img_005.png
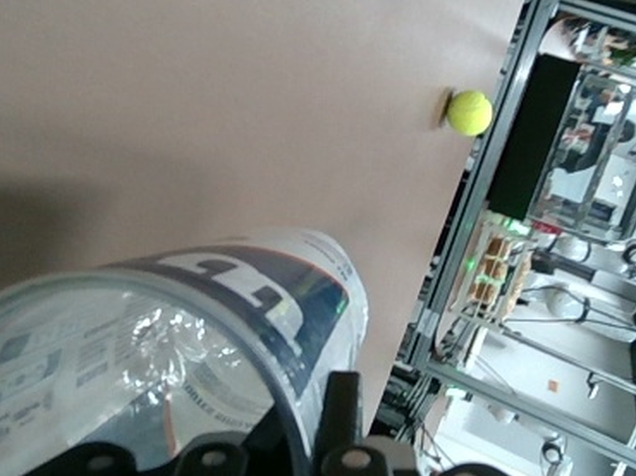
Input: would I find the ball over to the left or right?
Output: right
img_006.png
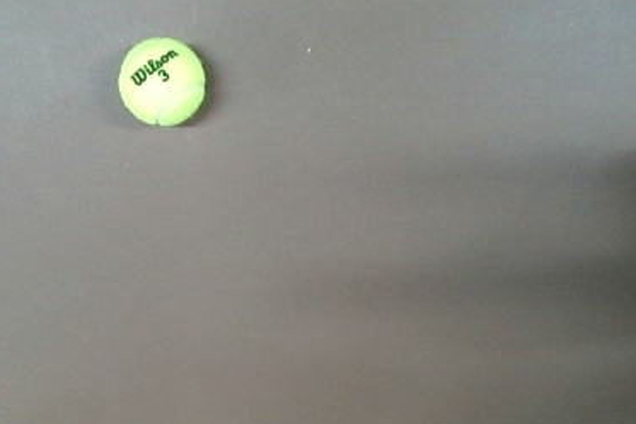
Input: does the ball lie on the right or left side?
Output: left
